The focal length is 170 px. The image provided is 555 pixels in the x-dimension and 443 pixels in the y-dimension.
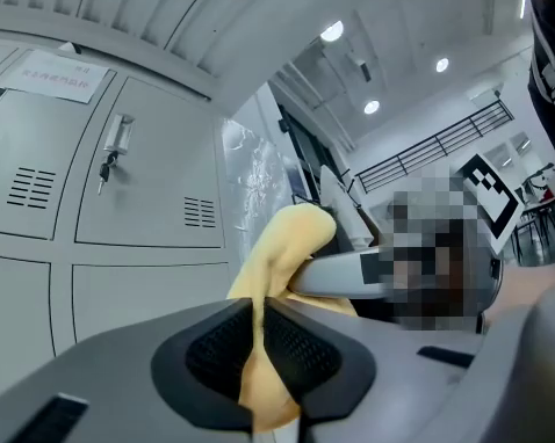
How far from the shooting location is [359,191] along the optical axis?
566.0cm

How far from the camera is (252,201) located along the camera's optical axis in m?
0.592

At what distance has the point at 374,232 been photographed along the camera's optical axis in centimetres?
111.5

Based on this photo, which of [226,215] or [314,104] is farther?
[314,104]

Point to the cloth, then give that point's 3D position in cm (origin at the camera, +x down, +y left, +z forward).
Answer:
[280, 261], at (2.6, -0.2, 11.1)

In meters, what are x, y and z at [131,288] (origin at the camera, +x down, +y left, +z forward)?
(0.100, 0.205, 0.195)

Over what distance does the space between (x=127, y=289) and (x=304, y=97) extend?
16.100 ft

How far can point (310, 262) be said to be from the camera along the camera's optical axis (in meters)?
0.128

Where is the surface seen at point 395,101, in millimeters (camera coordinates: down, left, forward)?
(-3874, -4019, 4602)

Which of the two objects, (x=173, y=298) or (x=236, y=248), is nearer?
(x=173, y=298)

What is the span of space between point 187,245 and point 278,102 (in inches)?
166.45

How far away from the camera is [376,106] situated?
4704mm

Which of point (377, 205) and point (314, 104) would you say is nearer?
point (314, 104)

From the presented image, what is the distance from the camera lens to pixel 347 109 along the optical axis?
466.1 centimetres

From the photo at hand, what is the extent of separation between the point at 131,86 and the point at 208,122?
227 millimetres

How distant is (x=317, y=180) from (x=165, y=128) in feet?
10.564

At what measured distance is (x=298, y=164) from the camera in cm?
209.9

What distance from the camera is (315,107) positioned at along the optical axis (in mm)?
4168
